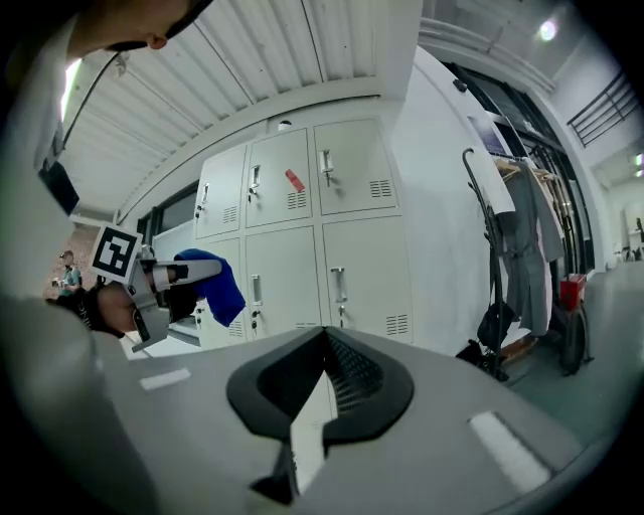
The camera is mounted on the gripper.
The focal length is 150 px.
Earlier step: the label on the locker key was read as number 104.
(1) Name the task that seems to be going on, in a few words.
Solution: Possibly putting a blue cloth-like item in a locker.
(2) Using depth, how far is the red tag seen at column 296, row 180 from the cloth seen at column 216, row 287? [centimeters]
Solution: 44.0
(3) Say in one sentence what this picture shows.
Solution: A fisheye view from a gripper shows a bank of pale metal lockers, another gripper holding something blue, and a rack of clothes on the right.
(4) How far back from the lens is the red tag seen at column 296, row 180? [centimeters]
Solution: 51.2
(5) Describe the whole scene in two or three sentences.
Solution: Pale grey lockers with handles and keys stand against a white wall under a ribbed white ceiling. On the left, a gripper with a black-and-white square marker holds a blue item, while part of a person's face shows at the top left. On the right, clothes hang on a rack near a dark pole, and the room extends into the background.
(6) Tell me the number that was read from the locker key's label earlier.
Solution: The number read from the key's label was 104.
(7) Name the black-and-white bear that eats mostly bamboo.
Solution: The giant panda.
